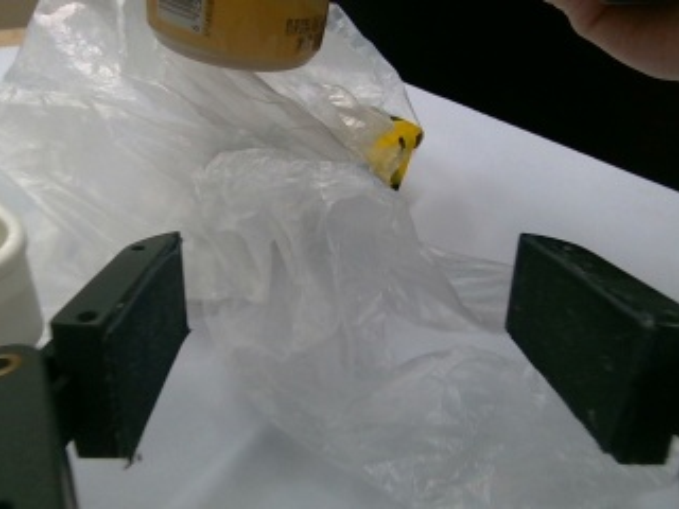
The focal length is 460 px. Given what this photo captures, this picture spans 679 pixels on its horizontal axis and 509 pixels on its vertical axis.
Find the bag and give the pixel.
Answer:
[308, 264]

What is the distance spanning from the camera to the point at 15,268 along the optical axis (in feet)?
0.24

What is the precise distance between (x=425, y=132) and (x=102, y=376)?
315 millimetres

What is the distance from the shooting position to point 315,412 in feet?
0.49

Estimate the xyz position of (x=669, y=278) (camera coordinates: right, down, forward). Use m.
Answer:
(0.174, 0.013, 0.257)

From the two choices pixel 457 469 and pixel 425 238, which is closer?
pixel 457 469

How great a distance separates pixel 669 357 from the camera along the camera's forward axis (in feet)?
0.23

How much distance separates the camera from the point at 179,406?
0.461ft

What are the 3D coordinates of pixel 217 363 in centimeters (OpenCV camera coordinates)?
(-4.2, 3.7, 15.5)

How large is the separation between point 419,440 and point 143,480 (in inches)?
3.33

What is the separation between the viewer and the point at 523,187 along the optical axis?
0.31 m

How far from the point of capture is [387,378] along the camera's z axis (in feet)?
0.53

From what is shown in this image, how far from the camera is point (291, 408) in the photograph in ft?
0.48

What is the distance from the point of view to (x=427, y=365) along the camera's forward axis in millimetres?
170

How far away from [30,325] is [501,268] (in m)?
0.21

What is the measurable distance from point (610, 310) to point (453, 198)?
0.675 feet

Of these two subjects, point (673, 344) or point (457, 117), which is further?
point (457, 117)

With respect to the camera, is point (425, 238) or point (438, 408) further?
point (425, 238)
